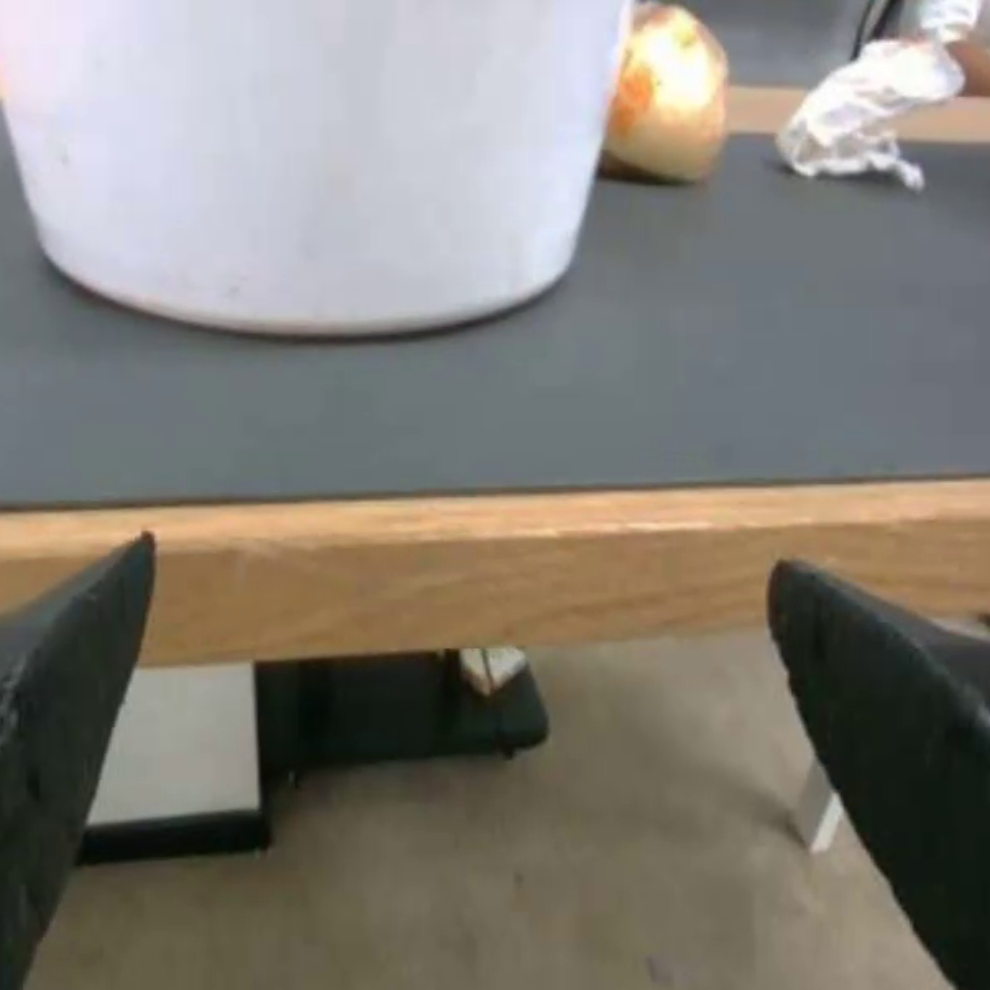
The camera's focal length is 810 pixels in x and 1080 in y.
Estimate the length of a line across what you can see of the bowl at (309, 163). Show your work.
Real size ≈ 17.3 cm
Opposite edges: (17, 163), (596, 163)
Size in pixels = 596 − 17 = 579 px
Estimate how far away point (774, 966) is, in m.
1.03
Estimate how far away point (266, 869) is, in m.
1.08
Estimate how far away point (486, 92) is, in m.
0.20
